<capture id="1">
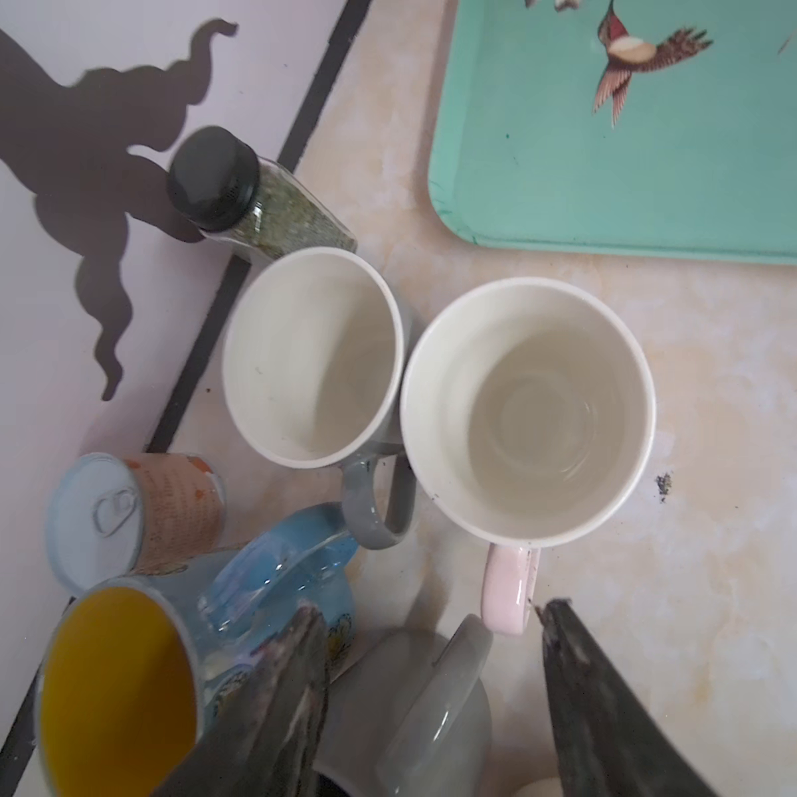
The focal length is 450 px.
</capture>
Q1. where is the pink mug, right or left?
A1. right

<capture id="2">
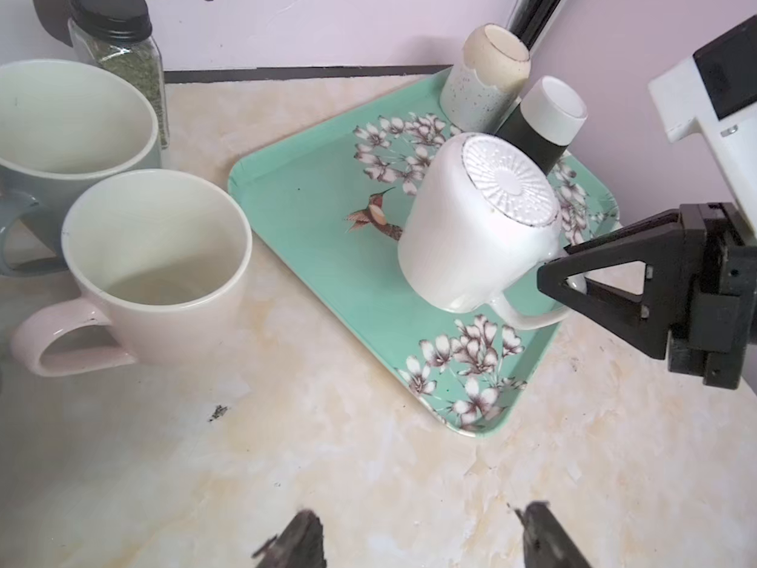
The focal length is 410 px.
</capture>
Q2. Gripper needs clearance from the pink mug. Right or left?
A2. right

